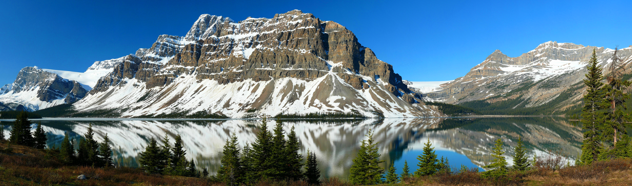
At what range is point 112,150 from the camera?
5942 centimetres

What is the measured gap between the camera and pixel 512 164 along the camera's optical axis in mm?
47076

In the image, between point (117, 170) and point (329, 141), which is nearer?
point (117, 170)

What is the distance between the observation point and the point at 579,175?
18220mm

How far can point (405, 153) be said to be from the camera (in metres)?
56.7

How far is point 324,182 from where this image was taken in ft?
64.3

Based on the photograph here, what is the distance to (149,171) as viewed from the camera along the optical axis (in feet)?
104

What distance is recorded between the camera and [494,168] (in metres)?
28.4

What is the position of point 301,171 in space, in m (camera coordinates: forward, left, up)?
(27.83, 1.44, -7.62)

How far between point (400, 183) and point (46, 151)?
146ft

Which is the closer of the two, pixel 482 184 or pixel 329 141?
pixel 482 184

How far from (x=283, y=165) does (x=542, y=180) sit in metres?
19.0

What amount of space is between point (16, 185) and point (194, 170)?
20.7 metres

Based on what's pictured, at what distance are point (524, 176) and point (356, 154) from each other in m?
33.7

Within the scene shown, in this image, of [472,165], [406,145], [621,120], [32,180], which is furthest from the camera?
[406,145]

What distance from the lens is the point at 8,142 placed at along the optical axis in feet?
115

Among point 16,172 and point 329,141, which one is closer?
point 16,172

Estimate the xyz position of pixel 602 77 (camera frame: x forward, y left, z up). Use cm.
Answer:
(2948, -2839, 156)

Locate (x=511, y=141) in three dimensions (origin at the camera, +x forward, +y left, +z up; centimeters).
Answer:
(7738, -5121, -1271)

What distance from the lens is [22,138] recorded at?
150ft

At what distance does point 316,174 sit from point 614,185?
22.8 m

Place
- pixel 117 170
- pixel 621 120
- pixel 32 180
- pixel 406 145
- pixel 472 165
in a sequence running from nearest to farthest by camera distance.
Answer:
pixel 32 180
pixel 117 170
pixel 621 120
pixel 472 165
pixel 406 145

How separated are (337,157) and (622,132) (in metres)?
35.4
